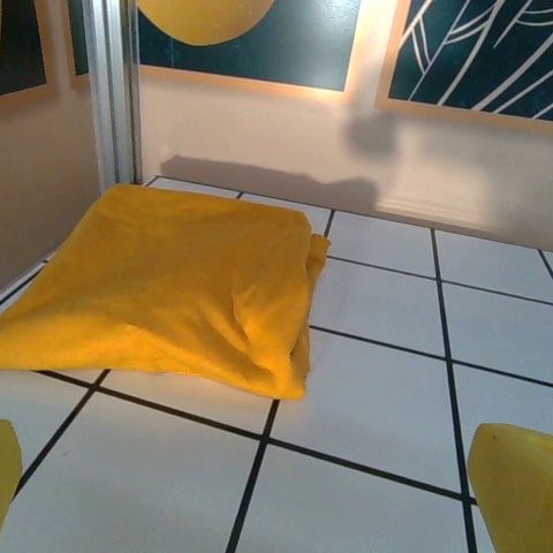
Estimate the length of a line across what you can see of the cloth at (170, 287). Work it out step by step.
Real size ≈ 17.9 cm
Edge pixels: (39, 274), (310, 302)
Size in pixels = √((310 - 39)² + (302 - 274)²) = 272 px
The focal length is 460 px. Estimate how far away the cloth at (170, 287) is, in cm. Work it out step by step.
Distance = focal length × real size / size in pixels = 460 × 17.9 / 272 = 30.3 cm
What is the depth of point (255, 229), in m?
0.352
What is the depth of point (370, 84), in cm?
42.7
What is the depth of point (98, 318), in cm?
25.0
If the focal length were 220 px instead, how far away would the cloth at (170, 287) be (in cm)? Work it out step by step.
Distance = focal length × real size / size in pixels = 220 × 17.9 / 272 = 14.5 cm
